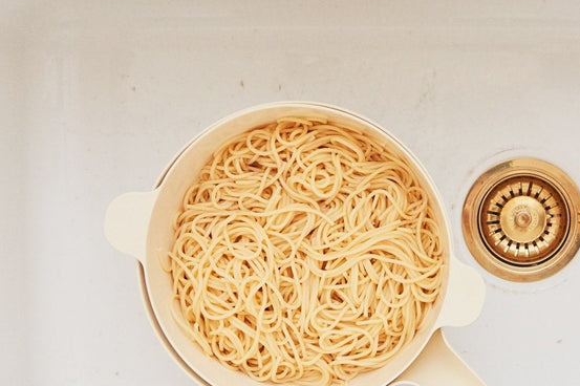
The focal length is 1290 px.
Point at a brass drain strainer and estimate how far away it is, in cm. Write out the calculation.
Position in the image: (523, 219)
Edges: (475, 258), (573, 181)
Size in the image = sqrt((573 - 475)^2 + (258 - 181)^2) = 125 px
Real size: about 11.4 cm
Depth = focal length * real size / size in the image = 1290 * 11.4 / 125 = 117.6 cm
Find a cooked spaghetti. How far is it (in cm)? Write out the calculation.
Position in the image: (305, 255)
Edges: (173, 282), (437, 226)
Size in the image = sqrt((437 - 173)^2 + (282 - 226)^2) = 270 px
Real size: about 23.5 cm
Depth = focal length * real size / size in the image = 1290 * 23.5 / 270 = 112.3 cm
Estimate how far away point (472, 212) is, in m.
1.185
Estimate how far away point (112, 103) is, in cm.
117.9
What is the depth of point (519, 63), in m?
1.179
